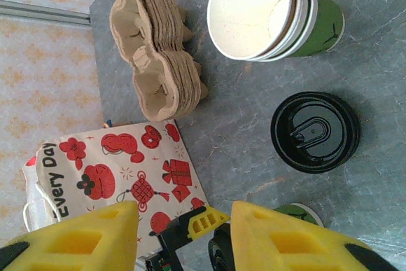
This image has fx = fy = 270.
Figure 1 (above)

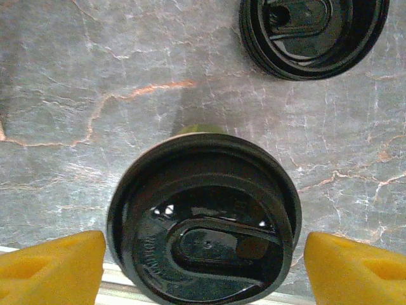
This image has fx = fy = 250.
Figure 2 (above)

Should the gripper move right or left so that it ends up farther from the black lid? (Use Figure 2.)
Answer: left
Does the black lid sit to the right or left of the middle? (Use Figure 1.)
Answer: right
